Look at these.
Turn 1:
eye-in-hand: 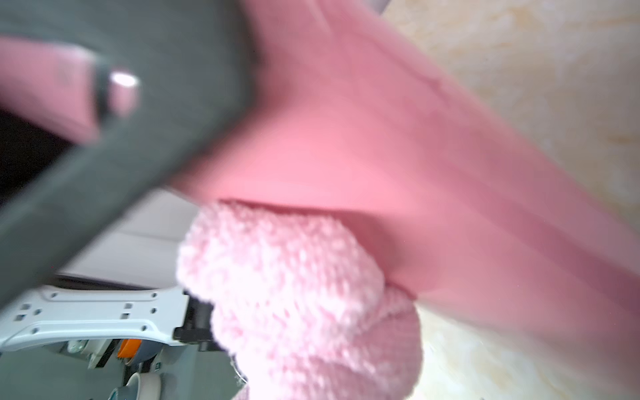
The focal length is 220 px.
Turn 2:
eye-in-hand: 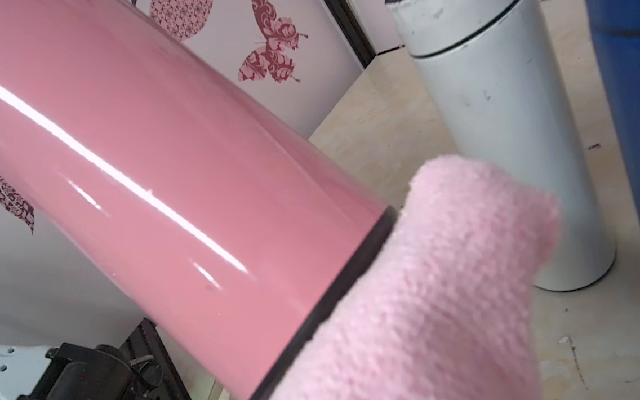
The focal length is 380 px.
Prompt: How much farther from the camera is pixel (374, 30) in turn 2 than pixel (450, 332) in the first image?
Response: 65.6 cm

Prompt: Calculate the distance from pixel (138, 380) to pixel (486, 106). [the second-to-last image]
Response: 85.6 cm

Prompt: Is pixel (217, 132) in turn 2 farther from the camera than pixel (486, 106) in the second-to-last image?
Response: No

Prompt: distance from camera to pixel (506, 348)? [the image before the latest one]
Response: 19.6 cm

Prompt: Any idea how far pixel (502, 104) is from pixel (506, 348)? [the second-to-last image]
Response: 25.2 cm

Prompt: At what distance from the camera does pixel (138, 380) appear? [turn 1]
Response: 53.1 cm

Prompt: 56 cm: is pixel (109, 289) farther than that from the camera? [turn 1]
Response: No

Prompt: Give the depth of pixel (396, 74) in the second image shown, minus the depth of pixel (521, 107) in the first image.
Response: 48.4 cm

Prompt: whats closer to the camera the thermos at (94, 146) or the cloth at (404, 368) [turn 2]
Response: The cloth

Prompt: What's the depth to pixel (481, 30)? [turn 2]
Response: 18.3 cm

